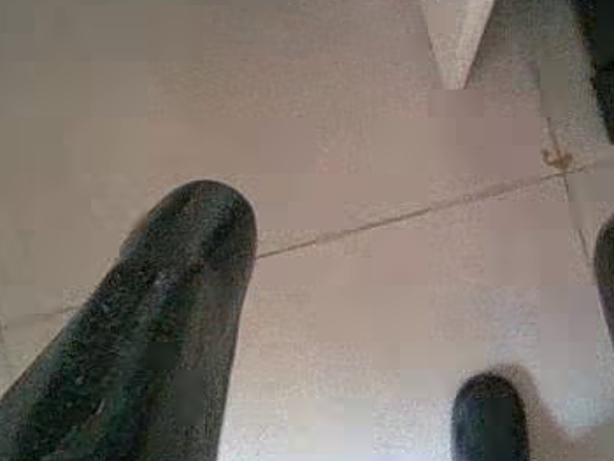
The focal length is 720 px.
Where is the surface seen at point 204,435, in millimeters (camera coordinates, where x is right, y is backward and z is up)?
(-11, -79, -22)

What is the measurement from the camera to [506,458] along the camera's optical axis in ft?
2.075

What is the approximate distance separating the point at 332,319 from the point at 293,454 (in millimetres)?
130

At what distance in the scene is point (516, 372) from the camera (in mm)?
659

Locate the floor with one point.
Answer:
(127, 25)

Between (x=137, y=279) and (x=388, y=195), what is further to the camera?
(x=388, y=195)

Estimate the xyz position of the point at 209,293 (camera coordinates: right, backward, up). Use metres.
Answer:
(-0.011, -0.081, -0.007)

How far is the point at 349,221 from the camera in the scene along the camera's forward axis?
676mm

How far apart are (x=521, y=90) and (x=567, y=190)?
105 mm

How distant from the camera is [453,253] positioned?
26.31 inches

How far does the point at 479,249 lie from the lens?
665mm

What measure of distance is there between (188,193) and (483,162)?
23.48 inches

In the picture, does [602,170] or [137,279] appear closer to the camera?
[137,279]

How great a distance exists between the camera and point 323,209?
677 mm

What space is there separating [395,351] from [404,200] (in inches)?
5.61

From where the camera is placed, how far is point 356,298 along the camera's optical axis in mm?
676

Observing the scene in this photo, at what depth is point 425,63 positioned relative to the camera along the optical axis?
2.199ft
